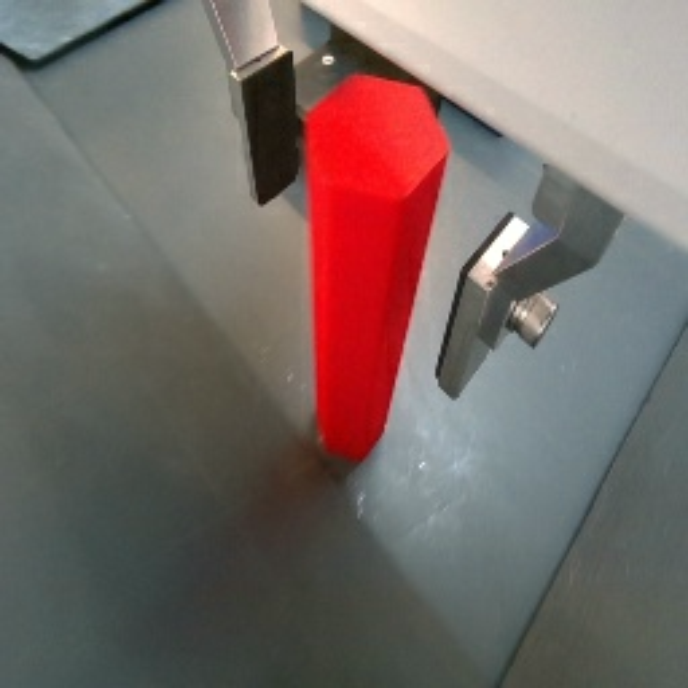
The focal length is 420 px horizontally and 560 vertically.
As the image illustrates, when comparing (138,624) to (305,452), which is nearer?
(138,624)

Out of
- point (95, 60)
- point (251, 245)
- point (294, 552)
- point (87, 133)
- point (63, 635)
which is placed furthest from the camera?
point (95, 60)

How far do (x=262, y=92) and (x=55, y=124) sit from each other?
0.272m

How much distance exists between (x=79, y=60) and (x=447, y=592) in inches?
17.01

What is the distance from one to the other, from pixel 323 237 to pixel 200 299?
172 millimetres

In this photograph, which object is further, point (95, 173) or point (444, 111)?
point (444, 111)

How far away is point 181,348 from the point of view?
22.0 cm

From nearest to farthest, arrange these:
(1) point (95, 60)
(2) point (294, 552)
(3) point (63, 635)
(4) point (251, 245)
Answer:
1. (3) point (63, 635)
2. (2) point (294, 552)
3. (4) point (251, 245)
4. (1) point (95, 60)

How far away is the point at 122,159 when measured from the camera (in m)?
0.322

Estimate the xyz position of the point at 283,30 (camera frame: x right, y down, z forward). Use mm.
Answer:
(-50, -222, 394)

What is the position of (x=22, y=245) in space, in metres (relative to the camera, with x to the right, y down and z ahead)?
(-0.153, -0.036, 0.203)

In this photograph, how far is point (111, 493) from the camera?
0.142m

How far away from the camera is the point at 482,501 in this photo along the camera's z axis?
227 mm

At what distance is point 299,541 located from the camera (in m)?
0.176

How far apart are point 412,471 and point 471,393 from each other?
2.09 inches

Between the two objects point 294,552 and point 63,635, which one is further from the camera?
point 294,552

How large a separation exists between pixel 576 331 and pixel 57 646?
0.287m

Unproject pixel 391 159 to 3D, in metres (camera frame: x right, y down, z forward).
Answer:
(0.014, -0.036, 0.110)

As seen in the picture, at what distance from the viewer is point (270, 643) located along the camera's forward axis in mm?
138

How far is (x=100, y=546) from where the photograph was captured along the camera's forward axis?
129 mm

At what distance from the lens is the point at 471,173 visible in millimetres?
325

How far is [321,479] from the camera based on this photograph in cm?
21.5

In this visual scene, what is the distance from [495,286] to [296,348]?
0.171 metres
